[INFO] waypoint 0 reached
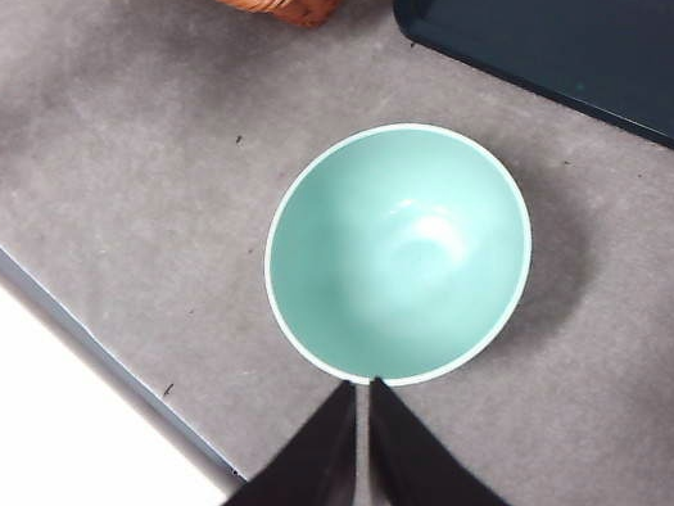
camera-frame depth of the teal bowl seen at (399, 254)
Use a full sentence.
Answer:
Seen from the camera, the teal bowl seen at (399, 254) lies at a depth of 30.1 centimetres.
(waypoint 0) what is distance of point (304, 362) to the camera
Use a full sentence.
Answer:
The camera is separated from point (304, 362) by 31.1 centimetres.
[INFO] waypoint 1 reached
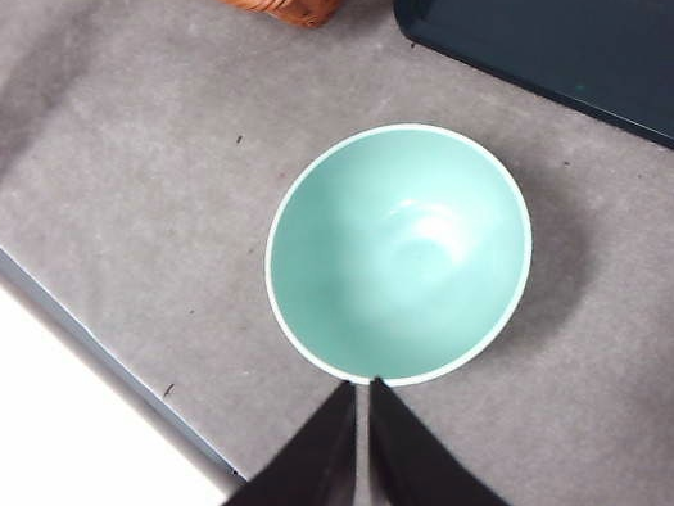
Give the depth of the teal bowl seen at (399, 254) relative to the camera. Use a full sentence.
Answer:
The distance from the camera to the teal bowl seen at (399, 254) comes out to 30.2 centimetres.
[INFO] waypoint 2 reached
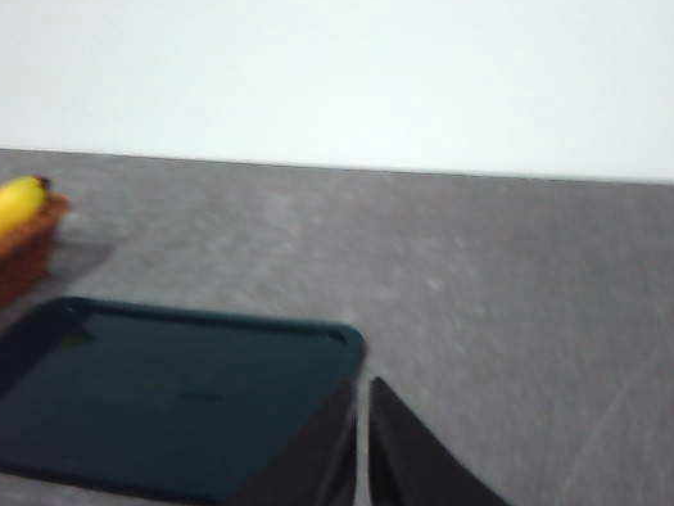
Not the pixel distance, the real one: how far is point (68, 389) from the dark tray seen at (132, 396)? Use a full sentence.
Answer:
The straight-line distance between point (68, 389) and the dark tray seen at (132, 396) is 4.6 centimetres.
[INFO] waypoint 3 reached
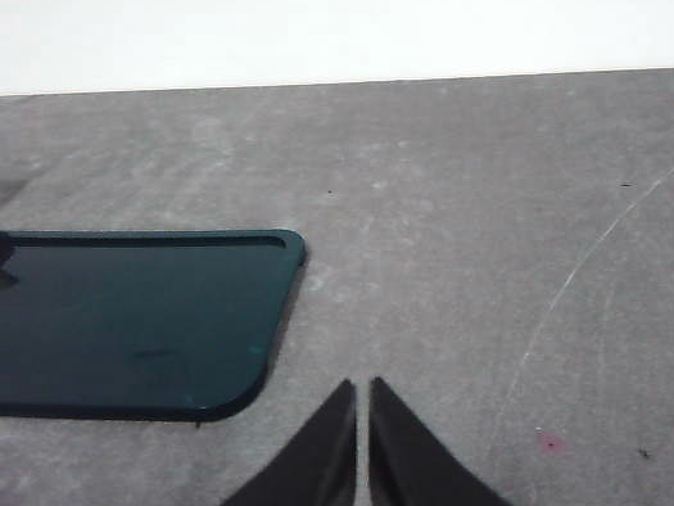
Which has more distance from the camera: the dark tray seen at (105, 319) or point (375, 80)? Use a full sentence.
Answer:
Between point (375, 80) and the dark tray seen at (105, 319), the more distant from the lens is point (375, 80).
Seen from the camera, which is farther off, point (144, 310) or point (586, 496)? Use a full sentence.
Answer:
Between point (144, 310) and point (586, 496), the more distant from the lens is point (144, 310).
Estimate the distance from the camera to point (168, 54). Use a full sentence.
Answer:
In this image, the depth of point (168, 54) is roughly 69.5 centimetres.
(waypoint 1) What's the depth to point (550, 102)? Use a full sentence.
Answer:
Point (550, 102) lies at roughly 30.4 centimetres from the camera.
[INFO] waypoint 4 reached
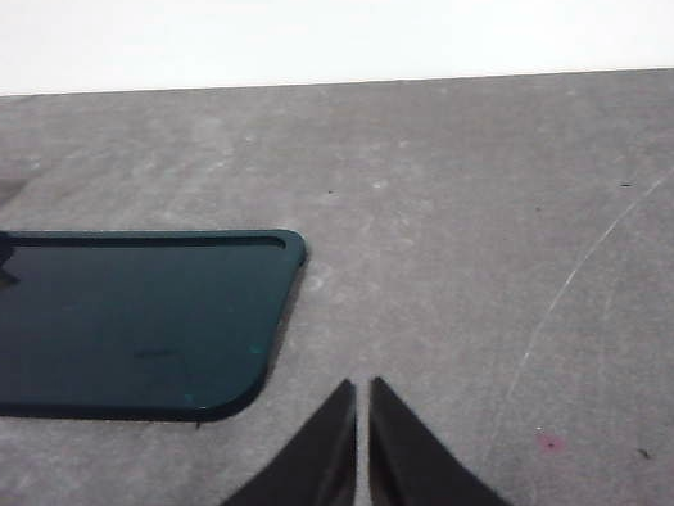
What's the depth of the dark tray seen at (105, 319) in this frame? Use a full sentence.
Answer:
The distance between the lens and the dark tray seen at (105, 319) is 34.2 centimetres.
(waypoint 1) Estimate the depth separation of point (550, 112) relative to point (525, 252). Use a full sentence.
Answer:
The range offset of point (550, 112) beyond point (525, 252) is 7.8 centimetres.
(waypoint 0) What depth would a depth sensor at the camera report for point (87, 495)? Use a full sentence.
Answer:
The depth of point (87, 495) is 33.2 centimetres.
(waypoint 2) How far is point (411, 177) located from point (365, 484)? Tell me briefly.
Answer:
Straight-line distance, point (411, 177) to point (365, 484): 45.3 centimetres.
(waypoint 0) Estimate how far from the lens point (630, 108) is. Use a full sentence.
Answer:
The camera sees point (630, 108) at a depth of 28.3 centimetres.
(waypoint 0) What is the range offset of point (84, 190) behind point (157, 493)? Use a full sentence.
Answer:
The depth of point (84, 190) exceeds that of point (157, 493) by 8.9 centimetres.
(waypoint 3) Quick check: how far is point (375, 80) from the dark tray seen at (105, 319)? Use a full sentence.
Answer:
The actual distance between point (375, 80) and the dark tray seen at (105, 319) is close to 45.0 centimetres.
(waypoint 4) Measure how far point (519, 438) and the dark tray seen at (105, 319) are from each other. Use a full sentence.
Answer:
Going straight from point (519, 438) to the dark tray seen at (105, 319) covers 23.6 centimetres.
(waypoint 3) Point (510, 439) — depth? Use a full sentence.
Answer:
Point (510, 439) is at a depth of 24.7 centimetres.
